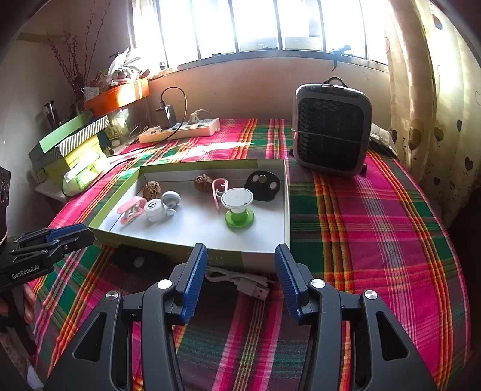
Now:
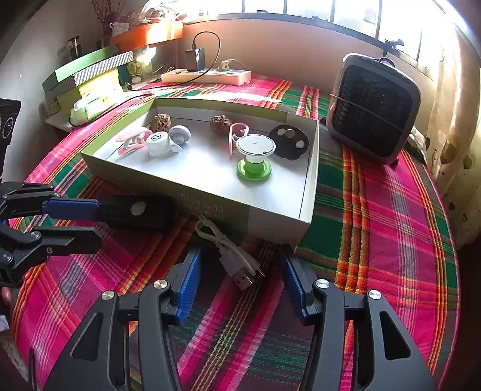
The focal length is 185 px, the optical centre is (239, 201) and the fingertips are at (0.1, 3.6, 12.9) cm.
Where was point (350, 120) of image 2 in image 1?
[313, 148]
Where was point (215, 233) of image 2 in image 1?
[225, 273]
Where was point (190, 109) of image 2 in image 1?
[173, 172]
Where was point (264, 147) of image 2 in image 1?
[244, 199]
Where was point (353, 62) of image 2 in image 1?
[303, 95]
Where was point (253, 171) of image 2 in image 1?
[239, 220]
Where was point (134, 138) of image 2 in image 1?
[132, 208]
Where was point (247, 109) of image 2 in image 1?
[223, 164]
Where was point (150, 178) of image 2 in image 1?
[155, 243]
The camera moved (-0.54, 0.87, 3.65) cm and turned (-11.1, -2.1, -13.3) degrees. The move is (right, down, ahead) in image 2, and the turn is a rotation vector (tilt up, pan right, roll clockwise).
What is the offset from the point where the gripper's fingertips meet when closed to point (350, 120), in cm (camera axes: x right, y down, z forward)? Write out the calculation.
Same point in image 1: (313, 148)
Lens distortion: too large to triangulate
Depth ≈ 18.7 cm
Right of the camera ≈ 14.2 cm
Down from the camera ≈ -10.3 cm
Offset = (right, down, depth) - fingertips = (14.2, -10.3, 18.7) - (0.1, 3.6, 12.9) = (14.1, -13.9, 5.8) cm
Would closing now pinch that exact spot? no
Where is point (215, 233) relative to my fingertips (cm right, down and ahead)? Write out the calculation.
Same point in image 1: (225, 273)
Lens distortion: small
With the camera's turn undone = (225, 273) rotated by (11.1, 2.1, 13.3) degrees = (221, 230)
Parallax in x = 221 - 215 = 6 px, too small to triangulate
Depth ≈ 12.8 cm
Right of the camera = (x - centre x) · depth / focal length = (215 - 239) · 12.8 / 185 = -1.7 cm
Down from the camera = (y - centre y) · depth / focal length = (233 - 201) · 12.8 / 185 = 2.2 cm
Offset = (right, down, depth) - fingertips = (-1.7, 2.2, 12.8) - (0.1, 3.6, 12.9) = (-1.8, -1.4, -0.1) cm
Would closing now pinch that exact spot? maybe
